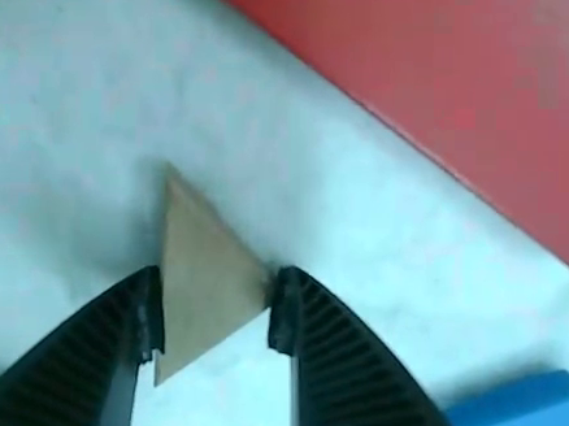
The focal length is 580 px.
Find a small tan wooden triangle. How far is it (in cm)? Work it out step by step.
Pixel: (199, 277)
Edge pixels: (161, 275), (270, 280)
Apparent size = √((270 - 161)² + (280 - 275)²) = 109 px
Physical size ≈ 2.2 cm
Depth = focal length × physical size / apparent size = 580 × 2.2 / 109 = 11.7 cm
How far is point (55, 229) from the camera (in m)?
0.120
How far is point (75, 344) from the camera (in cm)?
10.1
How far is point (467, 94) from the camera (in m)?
0.101
